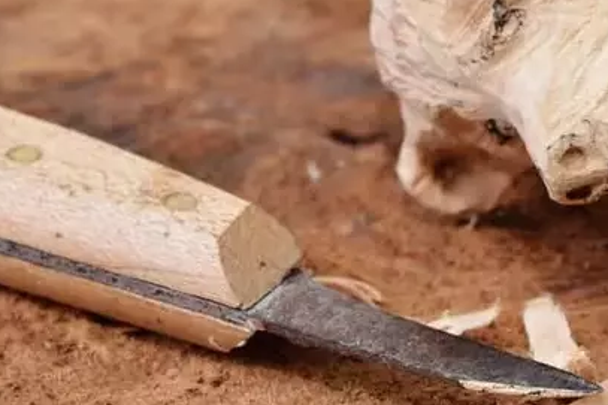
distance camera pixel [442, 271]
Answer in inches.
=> 11.5 in
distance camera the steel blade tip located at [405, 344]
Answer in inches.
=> 10.3 in
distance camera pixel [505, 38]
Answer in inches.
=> 10.6 in
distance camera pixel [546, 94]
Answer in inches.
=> 10.2 in
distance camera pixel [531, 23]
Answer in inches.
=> 10.5 in
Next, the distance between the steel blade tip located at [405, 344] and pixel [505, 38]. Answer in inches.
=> 1.5 in
